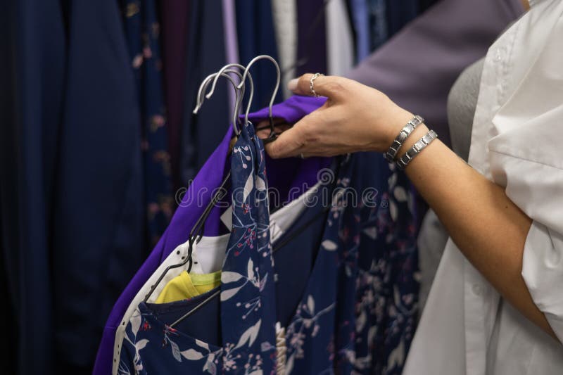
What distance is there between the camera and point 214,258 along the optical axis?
1.74ft

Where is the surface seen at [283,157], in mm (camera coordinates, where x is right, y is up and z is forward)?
(2, 38, 552)

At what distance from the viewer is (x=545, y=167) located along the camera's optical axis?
0.45 meters

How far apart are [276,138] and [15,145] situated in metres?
0.44

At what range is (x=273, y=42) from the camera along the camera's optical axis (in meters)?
0.82

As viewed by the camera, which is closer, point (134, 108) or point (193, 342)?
point (193, 342)

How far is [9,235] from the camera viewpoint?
711mm

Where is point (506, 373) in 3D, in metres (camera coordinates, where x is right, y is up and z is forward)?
(0.29, -0.24, 0.56)

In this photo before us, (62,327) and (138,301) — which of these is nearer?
(138,301)

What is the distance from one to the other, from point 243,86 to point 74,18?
0.37m

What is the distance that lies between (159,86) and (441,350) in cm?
63

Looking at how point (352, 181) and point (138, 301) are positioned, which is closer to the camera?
point (138, 301)

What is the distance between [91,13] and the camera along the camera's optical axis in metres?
0.67

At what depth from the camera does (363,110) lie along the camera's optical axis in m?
0.51

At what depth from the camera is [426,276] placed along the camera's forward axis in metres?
0.80

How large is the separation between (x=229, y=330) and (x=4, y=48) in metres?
0.55

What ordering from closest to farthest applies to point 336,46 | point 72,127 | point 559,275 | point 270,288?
point 559,275 → point 270,288 → point 72,127 → point 336,46

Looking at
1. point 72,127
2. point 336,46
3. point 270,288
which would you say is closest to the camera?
point 270,288

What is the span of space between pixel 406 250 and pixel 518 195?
257mm

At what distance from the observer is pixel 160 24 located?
2.54 feet

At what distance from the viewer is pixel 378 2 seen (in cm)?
91

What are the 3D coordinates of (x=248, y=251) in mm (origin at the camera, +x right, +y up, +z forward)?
(-38, -73, 498)

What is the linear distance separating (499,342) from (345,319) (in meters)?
0.20
